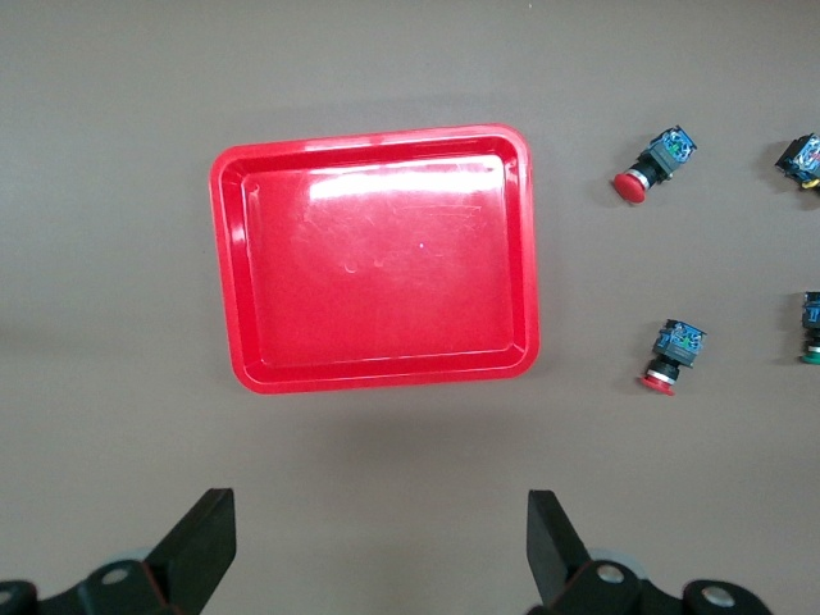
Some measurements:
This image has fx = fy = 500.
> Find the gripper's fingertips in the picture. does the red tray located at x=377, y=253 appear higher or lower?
higher
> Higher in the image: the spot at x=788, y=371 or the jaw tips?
the spot at x=788, y=371
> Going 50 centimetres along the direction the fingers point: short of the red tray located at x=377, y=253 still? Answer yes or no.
no
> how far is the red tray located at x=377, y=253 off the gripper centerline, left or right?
3.0 centimetres to the left
